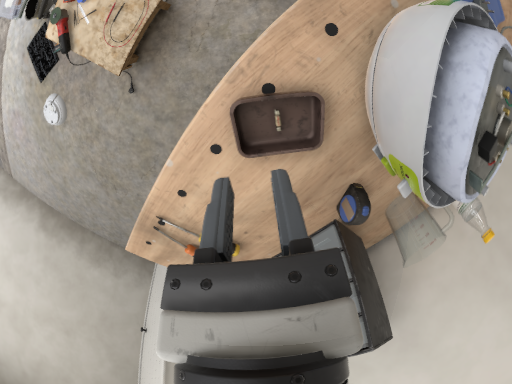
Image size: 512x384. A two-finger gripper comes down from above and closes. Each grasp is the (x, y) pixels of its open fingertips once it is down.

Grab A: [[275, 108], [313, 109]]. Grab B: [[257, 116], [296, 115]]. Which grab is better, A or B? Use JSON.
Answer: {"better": "B", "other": "blocked"}

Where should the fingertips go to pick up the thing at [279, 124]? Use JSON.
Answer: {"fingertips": [[266, 118], [288, 118]]}

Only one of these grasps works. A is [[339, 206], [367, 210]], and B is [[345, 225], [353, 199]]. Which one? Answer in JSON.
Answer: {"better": "A", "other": "blocked"}

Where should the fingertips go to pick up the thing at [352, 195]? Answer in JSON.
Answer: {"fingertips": [[336, 217], [371, 197]]}

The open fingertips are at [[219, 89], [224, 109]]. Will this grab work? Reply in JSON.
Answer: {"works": false, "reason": "finger_hits_object"}

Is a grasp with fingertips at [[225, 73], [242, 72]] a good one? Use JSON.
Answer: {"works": false, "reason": "misses"}

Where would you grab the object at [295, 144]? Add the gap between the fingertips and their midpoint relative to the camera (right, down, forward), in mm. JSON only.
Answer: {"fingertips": [[280, 107], [283, 75]], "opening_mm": 44, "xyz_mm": [34, -129, 230]}

